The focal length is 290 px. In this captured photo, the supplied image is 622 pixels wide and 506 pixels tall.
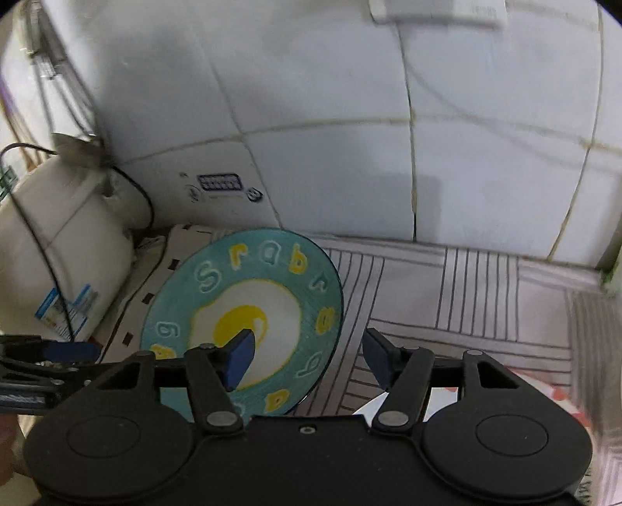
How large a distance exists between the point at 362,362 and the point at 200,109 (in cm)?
26.5

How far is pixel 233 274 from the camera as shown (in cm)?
29.1

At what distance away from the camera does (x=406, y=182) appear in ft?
0.747

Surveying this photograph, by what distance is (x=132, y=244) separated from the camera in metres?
0.372

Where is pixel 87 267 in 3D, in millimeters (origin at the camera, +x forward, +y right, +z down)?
(281, -269, -3)

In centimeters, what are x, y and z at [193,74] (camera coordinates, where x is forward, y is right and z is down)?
(19.9, -10.0, -17.2)

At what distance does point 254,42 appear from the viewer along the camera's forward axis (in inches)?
6.49

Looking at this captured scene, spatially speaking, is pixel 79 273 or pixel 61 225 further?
pixel 79 273

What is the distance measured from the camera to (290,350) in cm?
22.7

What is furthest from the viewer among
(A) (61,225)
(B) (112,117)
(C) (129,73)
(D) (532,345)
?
(B) (112,117)

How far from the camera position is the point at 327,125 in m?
0.210

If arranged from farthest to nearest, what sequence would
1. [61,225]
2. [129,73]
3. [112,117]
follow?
[112,117] → [61,225] → [129,73]

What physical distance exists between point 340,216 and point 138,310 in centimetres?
25.8

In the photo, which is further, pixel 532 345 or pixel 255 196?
pixel 255 196

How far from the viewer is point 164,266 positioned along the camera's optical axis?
34.2 cm

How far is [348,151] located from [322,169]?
3.3 cm

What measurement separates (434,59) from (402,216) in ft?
0.486

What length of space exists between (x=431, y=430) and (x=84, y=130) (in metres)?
0.454

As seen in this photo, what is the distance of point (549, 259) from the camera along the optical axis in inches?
8.36

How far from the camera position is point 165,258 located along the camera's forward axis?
0.351 m

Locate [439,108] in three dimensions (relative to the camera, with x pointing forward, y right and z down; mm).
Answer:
(164, 94, -113)

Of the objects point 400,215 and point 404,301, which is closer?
point 404,301

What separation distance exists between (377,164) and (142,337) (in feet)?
0.876
